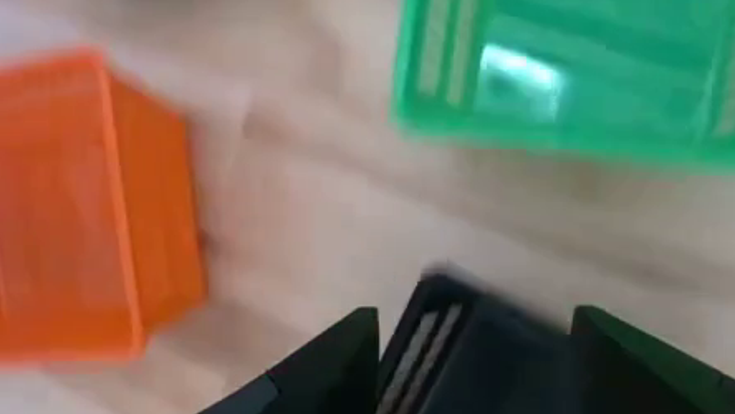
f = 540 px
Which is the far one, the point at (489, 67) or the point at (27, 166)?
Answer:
The point at (27, 166).
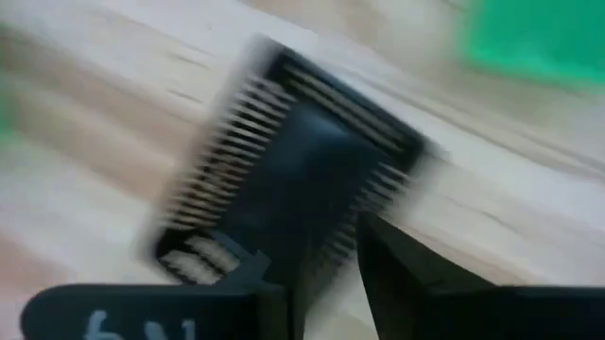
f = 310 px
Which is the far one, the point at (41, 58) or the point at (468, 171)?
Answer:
The point at (41, 58).
